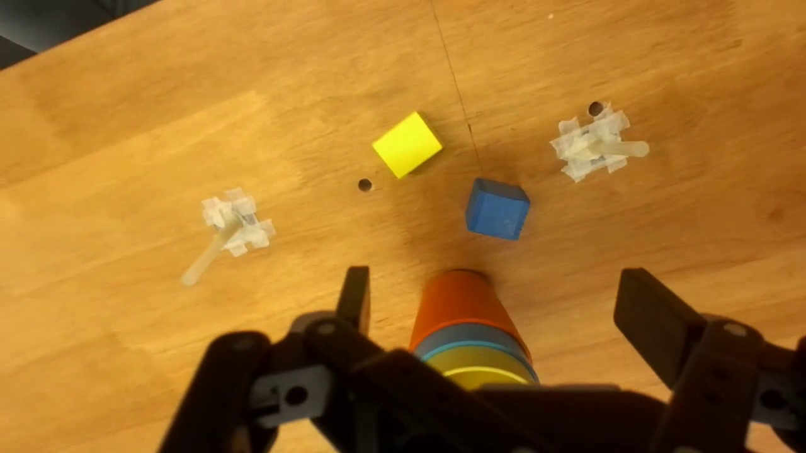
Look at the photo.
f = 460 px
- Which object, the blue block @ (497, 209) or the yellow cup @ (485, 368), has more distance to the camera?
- The blue block lies farther out.
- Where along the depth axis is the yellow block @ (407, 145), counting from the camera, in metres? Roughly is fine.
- 0.29 metres.
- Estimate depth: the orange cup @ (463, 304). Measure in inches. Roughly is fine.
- Close to 11 inches.
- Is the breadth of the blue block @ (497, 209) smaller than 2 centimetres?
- no
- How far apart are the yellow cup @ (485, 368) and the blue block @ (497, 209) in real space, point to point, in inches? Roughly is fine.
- About 4 inches, straight-line.
